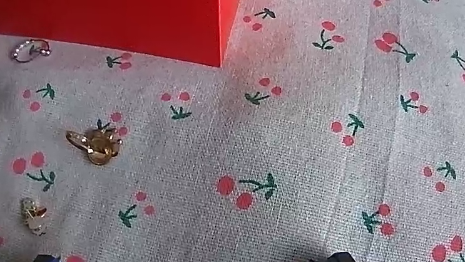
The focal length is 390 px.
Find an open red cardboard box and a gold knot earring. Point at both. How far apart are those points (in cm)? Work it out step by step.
Open red cardboard box: pixel (66, 0), depth ≈ 12.8 cm
Gold knot earring: pixel (95, 145), depth ≈ 13.7 cm
Offset in the image plane ≈ 5.4 cm
Depth offset = 13.7 - 12.8 = 0.9 cm
Total distance = sqrt(offset in the image plane^2 + depth offset^2) = sqrt(5.4^2 + 0.9^2) = 5.5 cm
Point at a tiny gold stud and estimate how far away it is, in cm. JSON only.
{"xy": [34, 214], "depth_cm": 13.0}
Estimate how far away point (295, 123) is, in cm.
13.1
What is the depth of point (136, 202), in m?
0.129
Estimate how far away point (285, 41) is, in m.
0.147
